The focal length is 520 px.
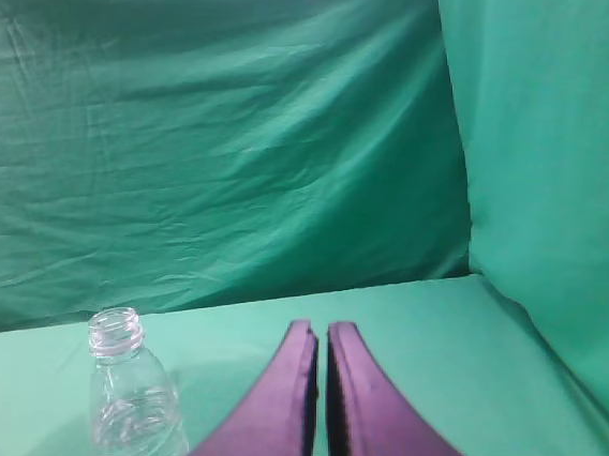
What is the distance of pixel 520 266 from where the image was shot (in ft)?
1.749

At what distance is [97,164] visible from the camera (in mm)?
732

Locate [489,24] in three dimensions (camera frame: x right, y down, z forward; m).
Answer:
(0.182, -0.201, 0.505)

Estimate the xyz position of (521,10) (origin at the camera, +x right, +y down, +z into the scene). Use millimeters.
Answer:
(184, -185, 435)

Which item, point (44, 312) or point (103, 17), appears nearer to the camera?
point (103, 17)

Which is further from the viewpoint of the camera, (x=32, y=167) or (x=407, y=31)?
(x=32, y=167)

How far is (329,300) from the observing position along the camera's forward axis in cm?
71.0

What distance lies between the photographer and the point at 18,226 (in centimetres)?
75.9

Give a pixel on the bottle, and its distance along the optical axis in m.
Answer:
(132,407), 0.340 m

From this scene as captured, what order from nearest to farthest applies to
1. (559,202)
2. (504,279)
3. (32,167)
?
1. (559,202)
2. (504,279)
3. (32,167)

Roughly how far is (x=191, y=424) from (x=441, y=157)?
1.439 feet

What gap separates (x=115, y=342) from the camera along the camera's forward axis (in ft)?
1.113

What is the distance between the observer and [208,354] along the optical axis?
0.626 m

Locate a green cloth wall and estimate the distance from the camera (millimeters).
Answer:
[555,155], 422 millimeters

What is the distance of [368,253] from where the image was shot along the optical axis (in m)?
0.750

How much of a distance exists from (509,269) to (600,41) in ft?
0.929

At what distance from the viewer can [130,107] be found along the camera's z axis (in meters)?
0.707

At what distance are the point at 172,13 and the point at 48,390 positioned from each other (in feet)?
1.545

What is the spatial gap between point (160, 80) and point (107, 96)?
0.245 feet
